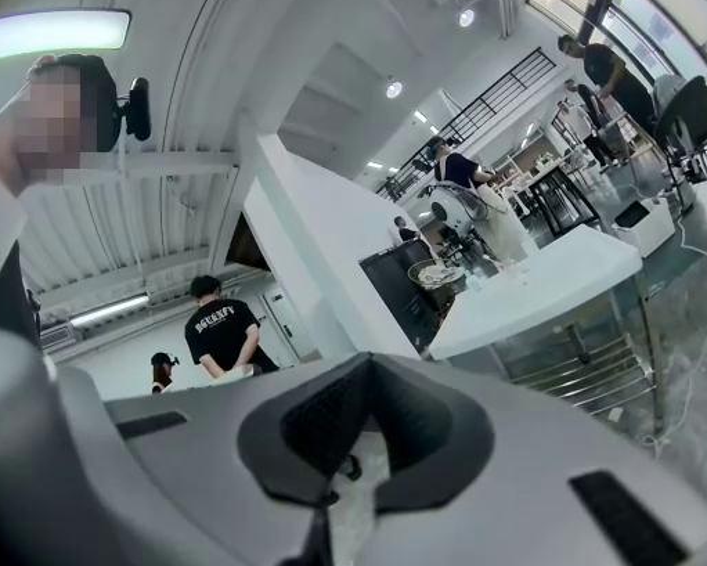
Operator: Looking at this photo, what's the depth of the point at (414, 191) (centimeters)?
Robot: Around 614.2 cm.
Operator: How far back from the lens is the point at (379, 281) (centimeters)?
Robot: Around 176.1 cm.
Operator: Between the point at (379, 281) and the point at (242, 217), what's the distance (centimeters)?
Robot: Around 212.5 cm.
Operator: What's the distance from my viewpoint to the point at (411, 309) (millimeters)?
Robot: Around 1796 mm.
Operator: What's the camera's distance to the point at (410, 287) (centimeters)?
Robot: Around 193.5 cm.
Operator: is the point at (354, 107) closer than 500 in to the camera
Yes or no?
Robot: Yes.
